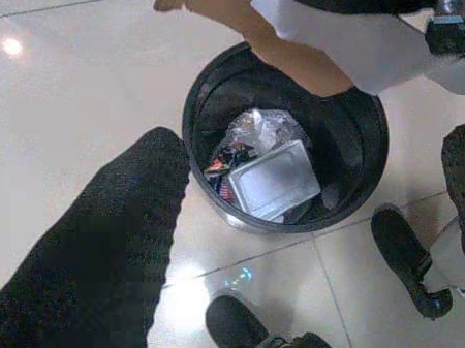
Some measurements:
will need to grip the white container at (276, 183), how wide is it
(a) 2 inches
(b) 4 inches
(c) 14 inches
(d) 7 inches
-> (b) 4 inches
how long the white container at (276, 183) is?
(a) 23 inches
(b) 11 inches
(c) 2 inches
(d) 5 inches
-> (d) 5 inches
